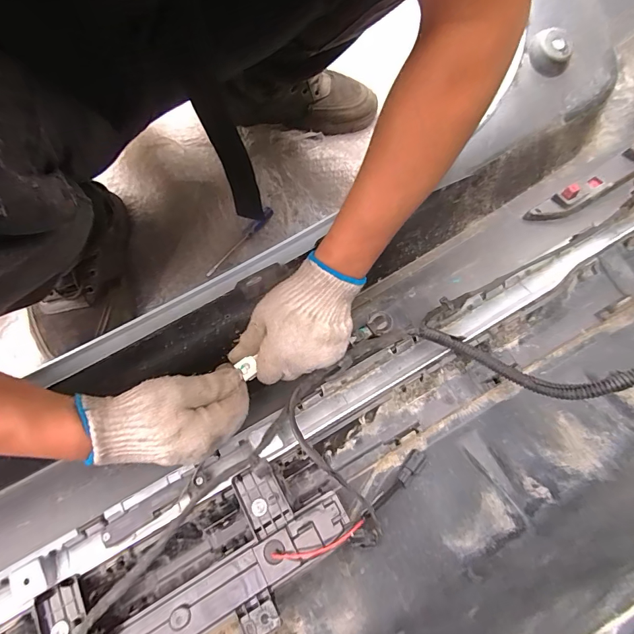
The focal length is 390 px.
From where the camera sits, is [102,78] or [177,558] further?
[177,558]

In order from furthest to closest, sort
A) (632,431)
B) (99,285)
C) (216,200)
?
(216,200) > (99,285) > (632,431)

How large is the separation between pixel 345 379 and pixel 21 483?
34.4 cm

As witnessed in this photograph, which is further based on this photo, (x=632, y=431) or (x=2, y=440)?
(x=632, y=431)

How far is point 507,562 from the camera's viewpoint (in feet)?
0.988

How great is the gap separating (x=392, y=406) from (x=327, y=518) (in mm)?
120

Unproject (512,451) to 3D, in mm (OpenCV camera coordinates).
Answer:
(184, 126, 372)

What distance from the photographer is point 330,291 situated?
0.351 meters

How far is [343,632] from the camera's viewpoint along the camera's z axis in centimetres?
31.8

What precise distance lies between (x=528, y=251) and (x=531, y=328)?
0.095 m

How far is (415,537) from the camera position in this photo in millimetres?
352

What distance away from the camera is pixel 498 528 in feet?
1.094

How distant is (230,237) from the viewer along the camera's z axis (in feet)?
1.635

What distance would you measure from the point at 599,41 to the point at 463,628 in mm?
573

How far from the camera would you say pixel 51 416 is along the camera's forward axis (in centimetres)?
28.7

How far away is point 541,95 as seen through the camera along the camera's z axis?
42.3 cm

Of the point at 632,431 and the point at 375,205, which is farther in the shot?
the point at 632,431

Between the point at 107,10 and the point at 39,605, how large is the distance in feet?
1.553

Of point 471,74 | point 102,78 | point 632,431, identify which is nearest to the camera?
point 471,74

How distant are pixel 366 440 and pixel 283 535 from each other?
0.116 meters

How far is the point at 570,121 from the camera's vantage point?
0.428 metres

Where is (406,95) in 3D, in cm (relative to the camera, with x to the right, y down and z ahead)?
(6.5, -16.1, 27.6)

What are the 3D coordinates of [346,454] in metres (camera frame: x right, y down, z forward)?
(0.029, 0.136, 0.392)
